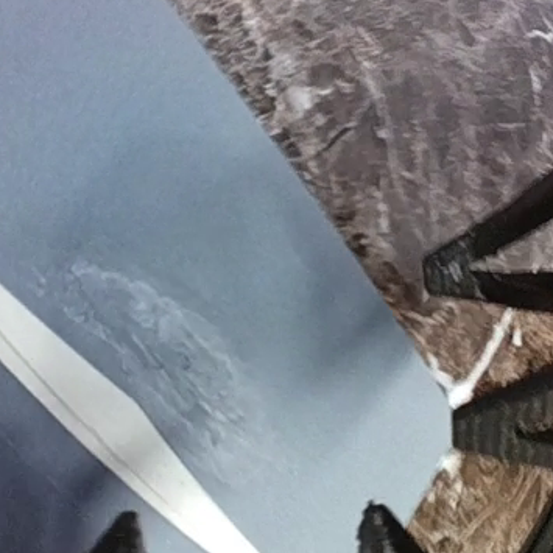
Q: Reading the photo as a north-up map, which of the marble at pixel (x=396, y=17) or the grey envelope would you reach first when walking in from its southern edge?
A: the grey envelope
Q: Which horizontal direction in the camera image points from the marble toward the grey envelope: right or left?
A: left
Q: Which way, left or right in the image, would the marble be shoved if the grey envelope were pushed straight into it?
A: right
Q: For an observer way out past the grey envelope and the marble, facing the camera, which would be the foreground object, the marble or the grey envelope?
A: the marble
